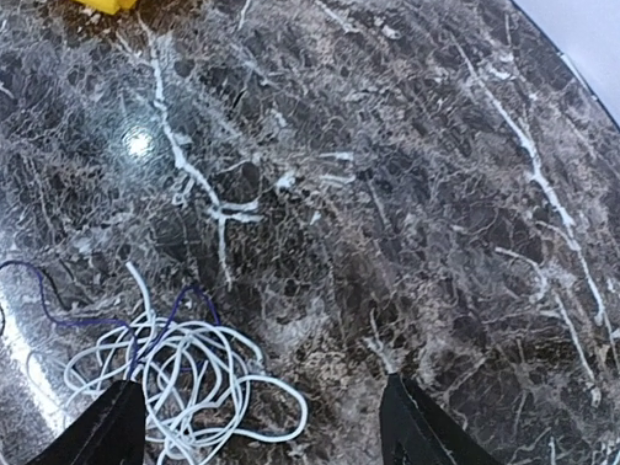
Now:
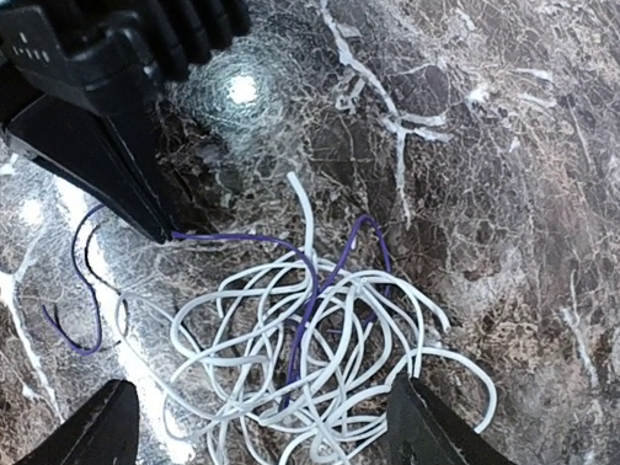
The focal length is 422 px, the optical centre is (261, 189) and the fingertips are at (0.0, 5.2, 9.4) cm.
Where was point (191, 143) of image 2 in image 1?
[70, 237]
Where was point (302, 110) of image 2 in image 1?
[147, 207]
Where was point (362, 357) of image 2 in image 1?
[200, 385]
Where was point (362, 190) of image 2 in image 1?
[193, 264]
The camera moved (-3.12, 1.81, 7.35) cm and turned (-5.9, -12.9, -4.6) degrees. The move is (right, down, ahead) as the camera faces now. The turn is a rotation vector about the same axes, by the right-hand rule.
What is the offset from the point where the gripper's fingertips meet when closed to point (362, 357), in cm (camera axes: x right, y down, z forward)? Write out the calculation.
In image 1: (200, 385)
Lens distortion: too large to triangulate
Depth by eye ~ 16.7 cm
Right of the camera ~ 4.3 cm
Down from the camera ~ 7.2 cm
From the fingertips = (right, down, depth) - fingertips = (4.3, 7.2, 16.7) - (0.0, 5.2, 9.4) = (4.3, 2.0, 7.3) cm
Would closing now pinch that exact spot? no
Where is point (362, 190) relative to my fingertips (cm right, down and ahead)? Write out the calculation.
In image 1: (193, 264)
Lens distortion: small
With the camera's turn undone = (193, 264) rotated by (5.9, 12.9, 4.6) degrees = (285, 217)
Shift in x = 285 - 362 = -77 px
Pixels from centre = 285 - 261 = 24 px
Depth = (focal length * move right - pixels from centre * move ahead) / shift = (422 * (-3.12) - 24 * 7.35) / (-77) = (-1316.64 - 176.4) / (-77) = -1493.04 / (-77) = 19.4 cm
Right of the camera = (x - centre x) * depth / focal length = (362 - 261) * 19.4 / 422 = 4.6 cm
Down from the camera = (y - centre y) * depth / focal length = (190 - 189) * 19.4 / 422 = 0.0 cm
From the fingertips = (right, down, depth) - fingertips = (4.6, 0.0, 19.4) - (0.0, 5.2, 9.4) = (4.6, -5.2, 10.0) cm
Would closing now pinch that exact spot? no
